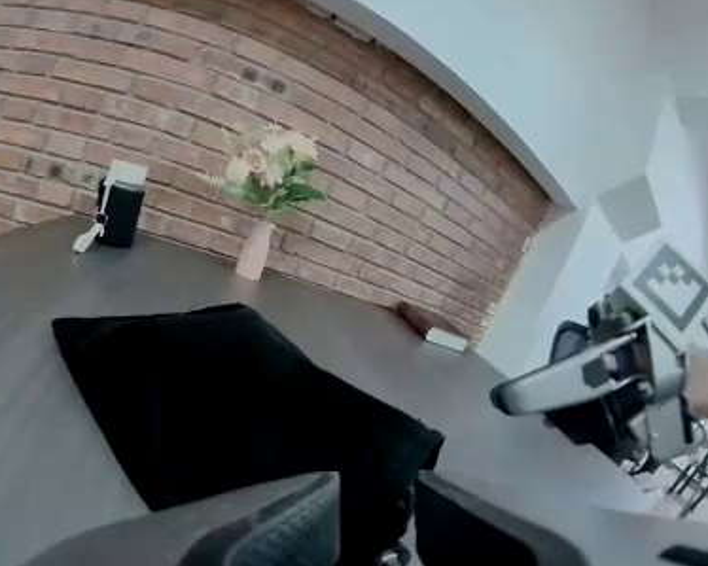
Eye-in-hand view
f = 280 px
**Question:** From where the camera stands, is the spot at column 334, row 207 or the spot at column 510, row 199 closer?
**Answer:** spot at column 334, row 207

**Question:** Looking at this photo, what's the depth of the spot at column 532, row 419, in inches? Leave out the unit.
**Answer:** 19.6

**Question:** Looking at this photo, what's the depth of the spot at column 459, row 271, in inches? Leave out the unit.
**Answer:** 39.4

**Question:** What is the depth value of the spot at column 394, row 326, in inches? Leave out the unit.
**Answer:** 29.8

